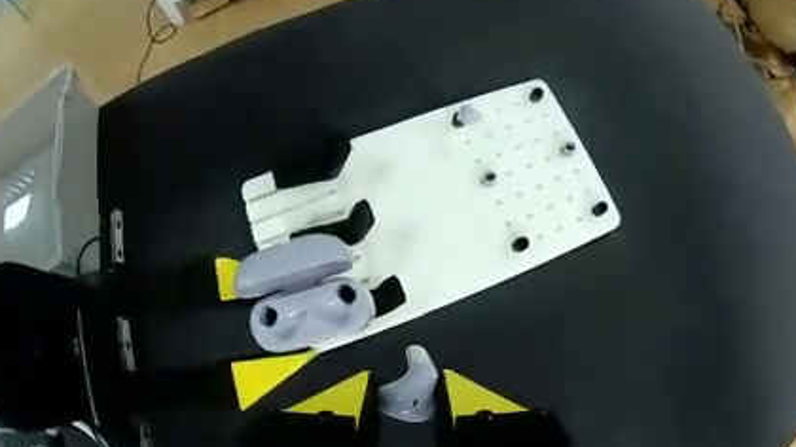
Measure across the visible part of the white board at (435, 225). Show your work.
Actual size ≈ 15.4 cm
Edge pixels: (397, 126), (463, 296)
Apparent size = √((463 − 397)² + (296 − 126)²) = 182 px
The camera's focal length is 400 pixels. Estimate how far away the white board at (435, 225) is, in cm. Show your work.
Distance from the camera = focal length × actual size / apparent size = 400 × 15.4 / 182 = 33.8 cm
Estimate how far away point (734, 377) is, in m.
0.286
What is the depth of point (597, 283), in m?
0.313
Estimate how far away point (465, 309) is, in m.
0.306
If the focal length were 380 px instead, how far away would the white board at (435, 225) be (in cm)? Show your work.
Distance from the camera = focal length × actual size / apparent size = 380 × 15.4 / 182 = 32.2 cm
